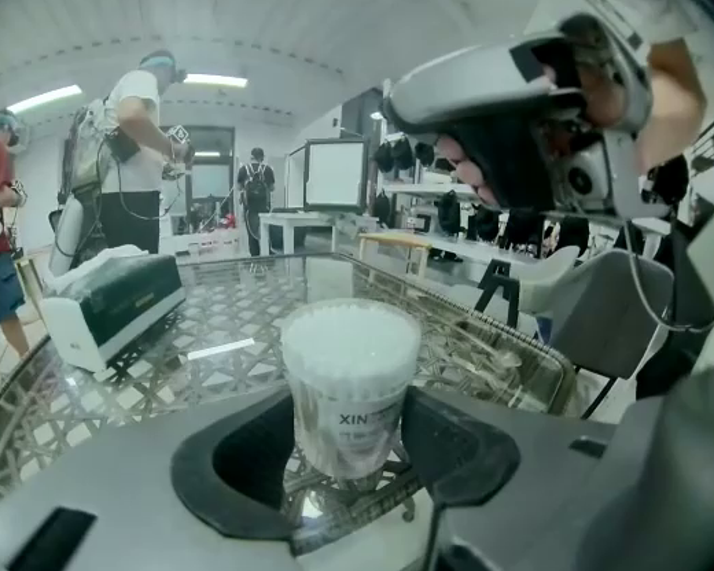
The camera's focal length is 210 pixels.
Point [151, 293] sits 17.6 centimetres from the camera.
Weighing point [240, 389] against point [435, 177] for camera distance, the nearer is point [240, 389].
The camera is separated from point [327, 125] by 422.6 centimetres.
